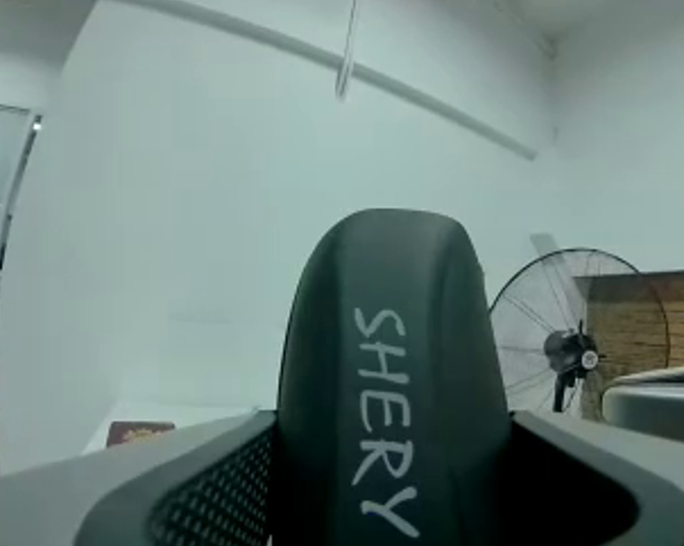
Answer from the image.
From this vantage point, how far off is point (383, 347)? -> 97 mm.
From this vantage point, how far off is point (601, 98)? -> 1475 mm.
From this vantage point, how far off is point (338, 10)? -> 1218 mm.
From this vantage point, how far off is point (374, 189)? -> 1318 mm.
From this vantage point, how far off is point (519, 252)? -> 1641 mm.
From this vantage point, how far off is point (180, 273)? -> 1040 mm.
